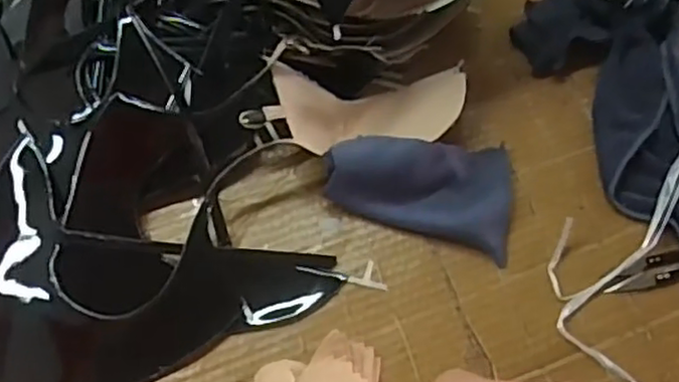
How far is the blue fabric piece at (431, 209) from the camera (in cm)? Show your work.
Edge pixels: (325, 191), (512, 208)
True span ≈ 14.1 cm
Span in the image = √((512 − 325)² + (208 − 191)²) = 188 px
Focal length ≈ 680 px
Depth = focal length × true span / span in the image = 680 × 14.1 / 188 = 51.0 cm
